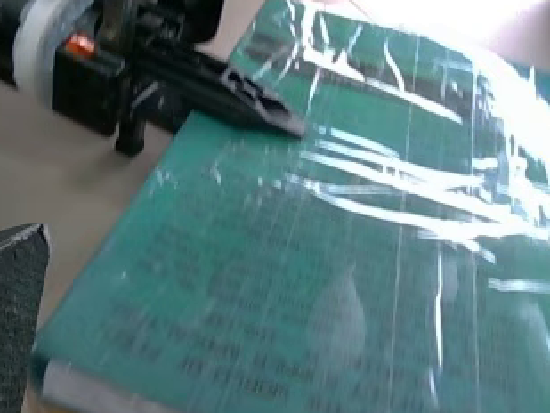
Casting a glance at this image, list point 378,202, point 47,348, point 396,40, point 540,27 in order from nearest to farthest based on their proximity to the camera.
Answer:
point 47,348, point 378,202, point 396,40, point 540,27

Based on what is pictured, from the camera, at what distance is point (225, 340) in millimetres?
206

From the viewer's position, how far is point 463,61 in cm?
35.2

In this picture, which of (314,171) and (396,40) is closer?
(314,171)

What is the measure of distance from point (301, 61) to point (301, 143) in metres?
0.061

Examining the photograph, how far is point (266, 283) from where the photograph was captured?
0.733 ft

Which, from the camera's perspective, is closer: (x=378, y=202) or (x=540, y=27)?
(x=378, y=202)

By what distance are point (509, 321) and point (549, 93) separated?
6.48 inches

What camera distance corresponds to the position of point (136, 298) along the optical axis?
0.699 ft

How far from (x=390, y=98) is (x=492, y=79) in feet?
0.209

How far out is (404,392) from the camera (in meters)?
0.202

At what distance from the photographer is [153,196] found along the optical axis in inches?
9.72

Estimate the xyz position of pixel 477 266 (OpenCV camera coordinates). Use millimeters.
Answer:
(68, 20, 243)

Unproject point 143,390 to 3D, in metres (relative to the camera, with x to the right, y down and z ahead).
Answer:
(-0.036, 0.050, 0.193)

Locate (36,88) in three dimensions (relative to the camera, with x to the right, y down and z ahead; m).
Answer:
(-0.092, -0.046, 0.266)

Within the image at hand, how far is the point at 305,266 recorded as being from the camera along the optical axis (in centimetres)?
23.2

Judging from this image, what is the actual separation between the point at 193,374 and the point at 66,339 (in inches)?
1.48

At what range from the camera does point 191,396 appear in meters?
0.194

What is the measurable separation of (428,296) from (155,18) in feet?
0.492

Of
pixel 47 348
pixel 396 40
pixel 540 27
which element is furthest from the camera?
pixel 540 27

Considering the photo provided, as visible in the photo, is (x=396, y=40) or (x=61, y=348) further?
(x=396, y=40)

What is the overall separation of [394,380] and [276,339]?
0.035m

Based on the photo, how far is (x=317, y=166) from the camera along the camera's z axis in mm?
271
